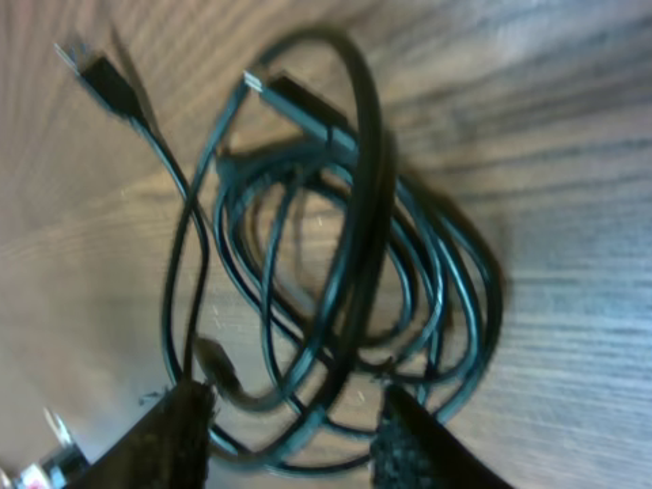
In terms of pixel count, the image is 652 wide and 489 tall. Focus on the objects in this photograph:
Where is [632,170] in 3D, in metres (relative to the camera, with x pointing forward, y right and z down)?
(0.110, 0.074, -0.018)

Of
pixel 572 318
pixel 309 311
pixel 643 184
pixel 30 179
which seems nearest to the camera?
pixel 643 184

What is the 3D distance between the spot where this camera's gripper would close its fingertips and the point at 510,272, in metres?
0.082

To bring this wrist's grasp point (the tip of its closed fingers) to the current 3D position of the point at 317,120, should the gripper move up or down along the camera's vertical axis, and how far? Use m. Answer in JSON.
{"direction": "up", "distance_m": 0.067}

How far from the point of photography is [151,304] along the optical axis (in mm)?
305

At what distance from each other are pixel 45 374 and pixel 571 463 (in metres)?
0.737

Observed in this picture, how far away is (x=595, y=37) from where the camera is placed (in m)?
0.102

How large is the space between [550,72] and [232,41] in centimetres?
10.7

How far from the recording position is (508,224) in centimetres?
13.4

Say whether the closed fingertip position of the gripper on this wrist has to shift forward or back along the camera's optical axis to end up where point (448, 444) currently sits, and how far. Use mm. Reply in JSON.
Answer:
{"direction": "back", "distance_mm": 28}

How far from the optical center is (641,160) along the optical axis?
0.108 m

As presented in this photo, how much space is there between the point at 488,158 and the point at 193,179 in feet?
0.440

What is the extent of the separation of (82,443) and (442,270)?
0.829 m

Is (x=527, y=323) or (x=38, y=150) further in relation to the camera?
(x=38, y=150)

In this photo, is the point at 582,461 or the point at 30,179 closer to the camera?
the point at 582,461

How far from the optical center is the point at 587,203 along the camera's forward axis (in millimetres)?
119

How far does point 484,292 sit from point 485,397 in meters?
0.047

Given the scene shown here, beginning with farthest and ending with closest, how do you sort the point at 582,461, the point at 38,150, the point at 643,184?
1. the point at 38,150
2. the point at 582,461
3. the point at 643,184

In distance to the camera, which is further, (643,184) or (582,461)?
(582,461)

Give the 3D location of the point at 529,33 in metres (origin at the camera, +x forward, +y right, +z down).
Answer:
(0.108, 0.049, -0.051)

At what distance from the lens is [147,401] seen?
0.414 meters

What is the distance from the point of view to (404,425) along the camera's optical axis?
0.077m

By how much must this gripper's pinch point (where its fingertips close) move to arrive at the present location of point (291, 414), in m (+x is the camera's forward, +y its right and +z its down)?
(0.165, -0.015, 0.067)

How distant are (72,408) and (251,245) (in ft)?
2.046

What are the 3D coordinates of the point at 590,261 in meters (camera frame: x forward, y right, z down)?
(0.125, 0.073, 0.005)

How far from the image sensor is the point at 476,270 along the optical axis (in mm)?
147

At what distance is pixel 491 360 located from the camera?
16.0cm
